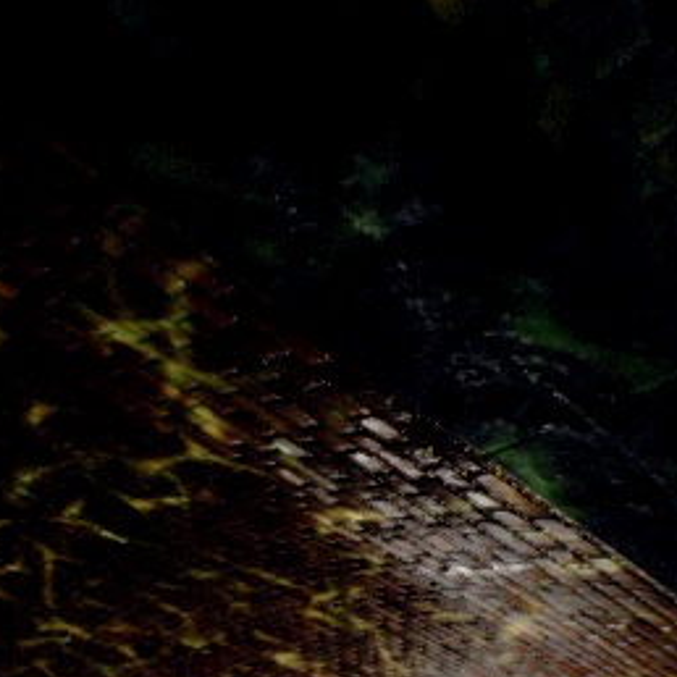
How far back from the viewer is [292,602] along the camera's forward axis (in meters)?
4.23

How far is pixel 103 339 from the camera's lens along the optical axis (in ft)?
8.31

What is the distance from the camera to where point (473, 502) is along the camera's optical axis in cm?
271

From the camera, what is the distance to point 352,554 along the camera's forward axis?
3583mm

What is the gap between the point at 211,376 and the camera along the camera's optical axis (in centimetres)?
252

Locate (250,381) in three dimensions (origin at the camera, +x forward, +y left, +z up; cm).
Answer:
(246, 26, -14)

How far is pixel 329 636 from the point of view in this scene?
4.54 metres

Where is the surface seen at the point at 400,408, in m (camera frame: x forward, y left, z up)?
(2.30, -0.17, -0.20)

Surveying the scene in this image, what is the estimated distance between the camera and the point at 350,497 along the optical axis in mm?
3033

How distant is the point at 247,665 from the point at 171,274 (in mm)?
3654

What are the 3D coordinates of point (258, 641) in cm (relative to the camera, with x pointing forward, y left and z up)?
(474, 48, -181)

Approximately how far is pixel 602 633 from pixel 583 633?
10 cm

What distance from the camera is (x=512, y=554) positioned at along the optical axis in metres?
3.02

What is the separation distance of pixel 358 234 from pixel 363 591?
275 centimetres

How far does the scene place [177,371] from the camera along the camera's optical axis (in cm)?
256

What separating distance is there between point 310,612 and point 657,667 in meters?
1.74
